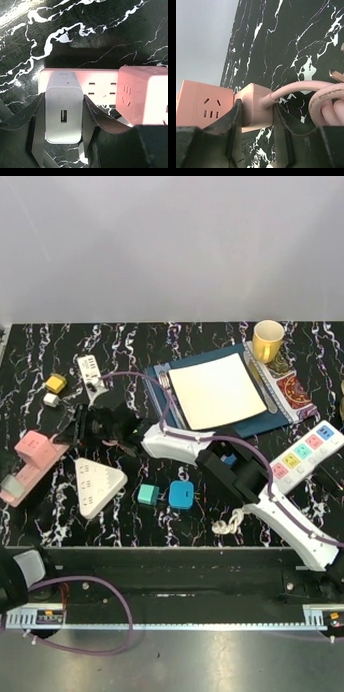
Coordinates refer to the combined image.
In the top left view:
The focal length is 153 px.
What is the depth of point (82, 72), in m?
0.194
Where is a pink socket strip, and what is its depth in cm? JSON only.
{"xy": [98, 87], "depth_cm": 19.7}
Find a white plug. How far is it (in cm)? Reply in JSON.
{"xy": [62, 113], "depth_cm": 12.9}
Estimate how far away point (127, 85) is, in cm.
16.9
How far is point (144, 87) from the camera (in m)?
0.135
